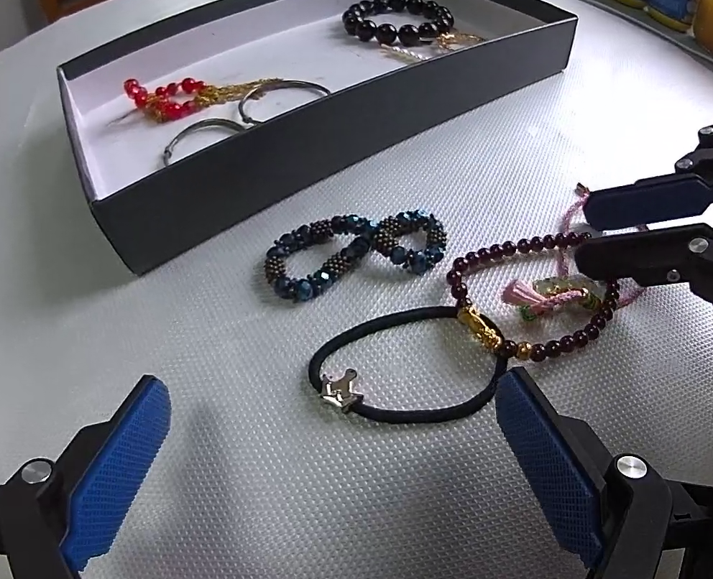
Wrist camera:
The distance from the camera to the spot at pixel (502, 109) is 0.22 m.
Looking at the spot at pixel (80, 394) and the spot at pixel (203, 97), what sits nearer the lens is the spot at pixel (80, 394).
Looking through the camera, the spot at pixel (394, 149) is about 0.20 m away.
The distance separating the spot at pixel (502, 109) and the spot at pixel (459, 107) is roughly 0.03 m.
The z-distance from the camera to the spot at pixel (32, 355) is 0.14 m.
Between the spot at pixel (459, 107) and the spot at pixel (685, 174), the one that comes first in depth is the spot at pixel (685, 174).
